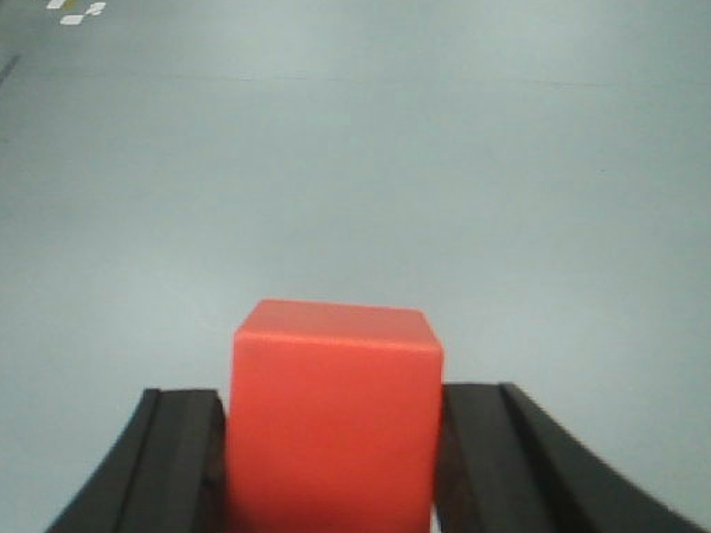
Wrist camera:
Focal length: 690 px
depth check: the surface at 429,503 vs the surface at 369,309, which is farther
Answer in a sentence.
Answer: The more distant is the surface at 369,309.
Based on this photo, what's the distance between the surface at 118,480 and the surface at 429,503? Tell me briefly.
Answer: Around 0.038 m, point to point.
Guess how far the surface at 277,391 is from the lens. Tell me briefly.
Answer: Approximately 0.097 m.
How far does the surface at 118,480 lie from the point of view of this shot? Tell me briefly.
Answer: 0.084 m, roughly.
How far off is the surface at 502,441 from whoever took this picture? Tell me briefly.
Answer: Somewhere near 0.094 m.
How far back from the lens is the surface at 477,452? Answer in a sentence.
Answer: It's 0.092 m away.
Depth estimate for the surface at 277,503, please. Tell me briefly.
Answer: Estimated at 0.085 m.
